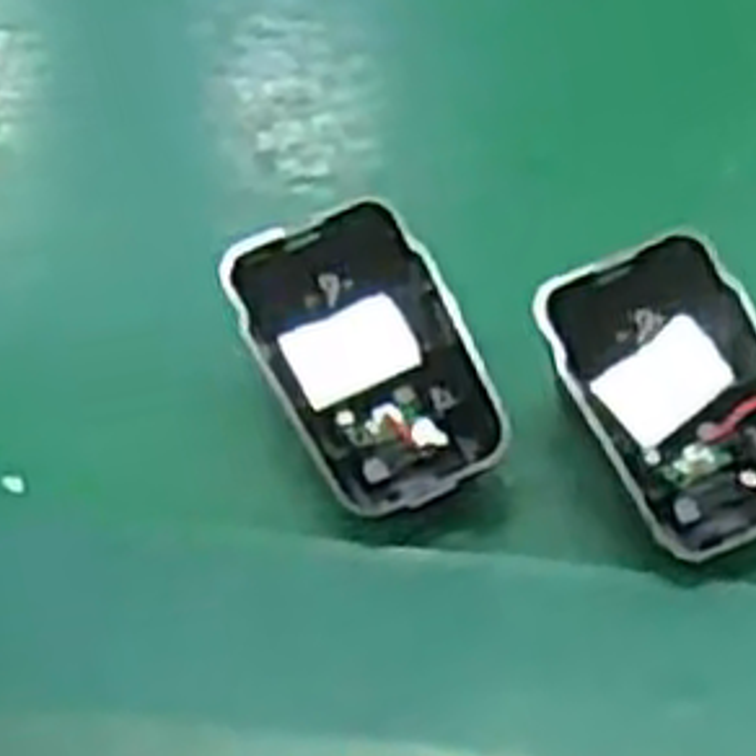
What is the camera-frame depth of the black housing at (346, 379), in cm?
40.3
